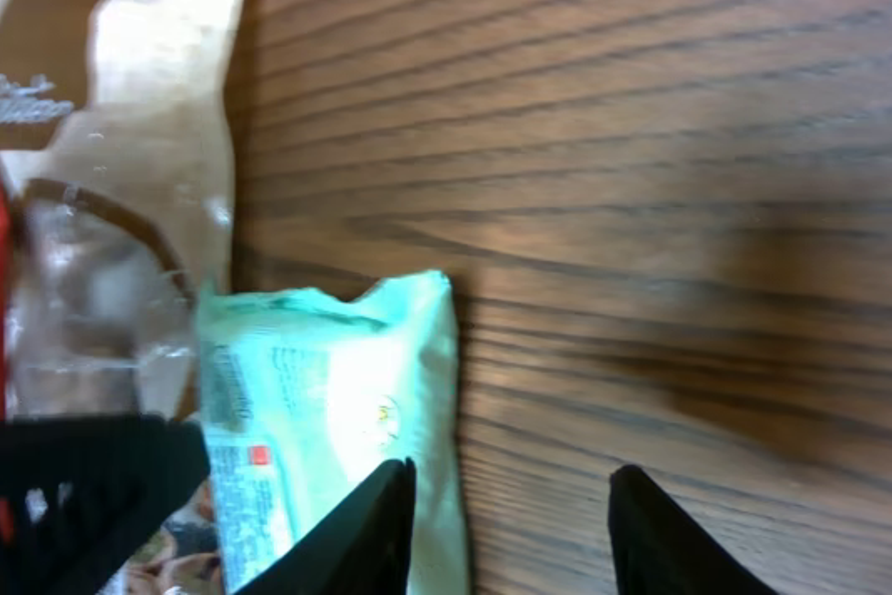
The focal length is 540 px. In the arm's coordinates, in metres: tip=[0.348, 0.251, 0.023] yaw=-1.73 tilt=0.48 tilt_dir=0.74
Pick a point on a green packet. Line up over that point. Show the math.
Green packet: pixel (329, 383)
Where the gripper would land: (568, 427)
Offset right in the picture ≈ -0.049 m
Offset up in the picture ≈ 0.010 m
Picture right, in the arm's axes = (cos(yaw), sin(yaw)) = (cos(-1.73), sin(-1.73)) = (-0.159, -0.987)
Picture up, in the arm's axes = (-sin(yaw), cos(yaw)) = (0.987, -0.159)
Move = offset right × picture right + offset up × picture up = -0.049 × (-0.159, -0.987) + 0.010 × (0.987, -0.159) = (0.018, 0.047) m
New position = tip + move = (0.348, 0.251) + (0.018, 0.047) = (0.366, 0.298) m
Distance to move = √(0.018² + 0.047²) = 0.050 m
Lined up already (within 0.02 m)? 0.050 ≥ 0.02, so no
